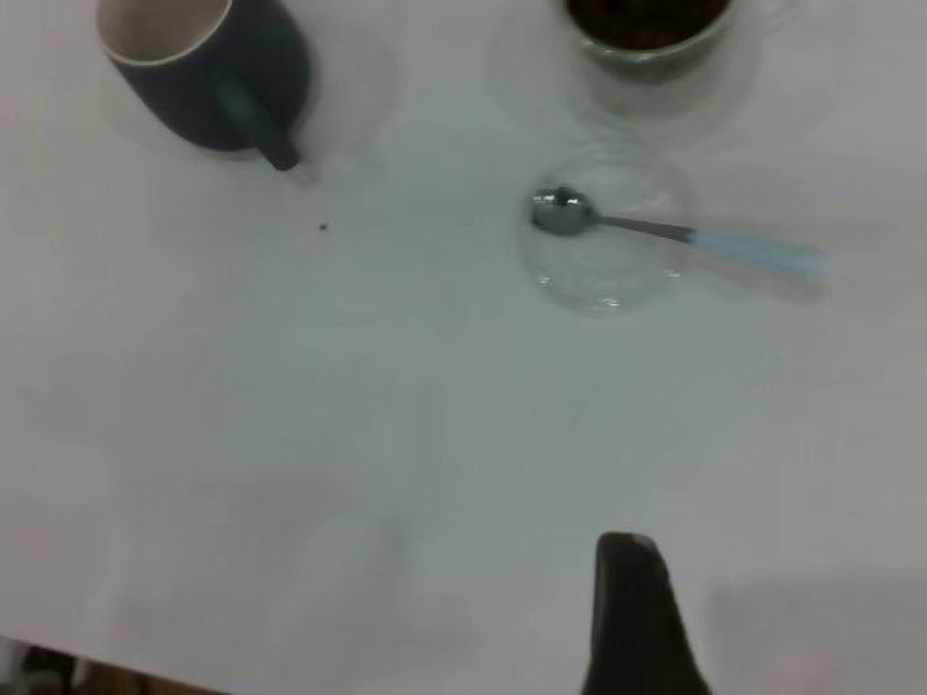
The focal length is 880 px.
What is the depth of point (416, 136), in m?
0.480
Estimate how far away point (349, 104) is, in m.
0.496
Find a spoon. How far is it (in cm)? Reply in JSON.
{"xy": [565, 210], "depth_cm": 44.4}
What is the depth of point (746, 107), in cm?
43.9
